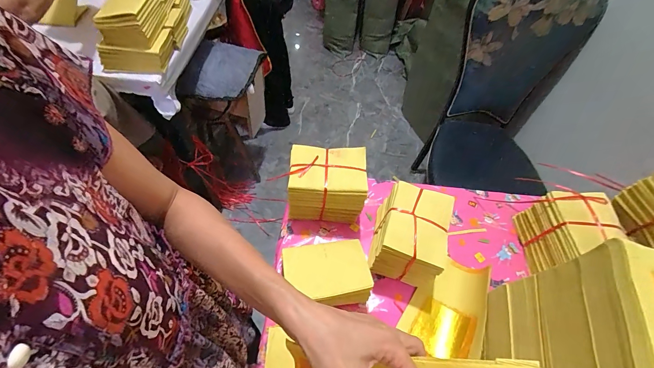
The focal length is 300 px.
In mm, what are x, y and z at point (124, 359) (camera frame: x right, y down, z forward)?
(-152, 131, 221)

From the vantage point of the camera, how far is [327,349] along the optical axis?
236 millimetres

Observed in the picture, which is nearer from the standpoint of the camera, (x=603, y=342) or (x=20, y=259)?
(x=20, y=259)

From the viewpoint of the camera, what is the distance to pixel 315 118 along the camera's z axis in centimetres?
193.7

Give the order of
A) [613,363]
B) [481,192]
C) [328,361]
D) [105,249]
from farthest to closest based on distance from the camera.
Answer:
1. [481,192]
2. [613,363]
3. [328,361]
4. [105,249]

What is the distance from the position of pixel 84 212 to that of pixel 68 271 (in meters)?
0.04

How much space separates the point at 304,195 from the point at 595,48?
4.422 ft

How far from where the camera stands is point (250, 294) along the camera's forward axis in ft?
0.94

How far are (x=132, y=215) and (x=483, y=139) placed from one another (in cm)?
147.8

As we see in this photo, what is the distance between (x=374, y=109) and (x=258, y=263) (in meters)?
1.81

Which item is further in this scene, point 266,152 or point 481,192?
point 266,152

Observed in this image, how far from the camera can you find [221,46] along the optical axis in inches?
48.70

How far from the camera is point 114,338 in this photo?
0.671ft

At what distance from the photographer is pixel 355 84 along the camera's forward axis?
2.12m

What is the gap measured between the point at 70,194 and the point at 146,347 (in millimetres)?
134

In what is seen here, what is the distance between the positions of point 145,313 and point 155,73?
80.2 centimetres

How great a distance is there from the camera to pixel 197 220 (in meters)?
0.33

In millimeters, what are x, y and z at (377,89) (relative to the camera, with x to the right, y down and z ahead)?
(352, -659, 2060)

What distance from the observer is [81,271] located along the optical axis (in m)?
0.19

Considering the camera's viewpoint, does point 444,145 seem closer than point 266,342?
No

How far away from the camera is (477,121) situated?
4.446ft

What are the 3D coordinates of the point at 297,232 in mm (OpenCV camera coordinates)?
(-68, 113, 685)

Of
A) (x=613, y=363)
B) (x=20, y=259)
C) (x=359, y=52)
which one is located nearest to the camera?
(x=20, y=259)
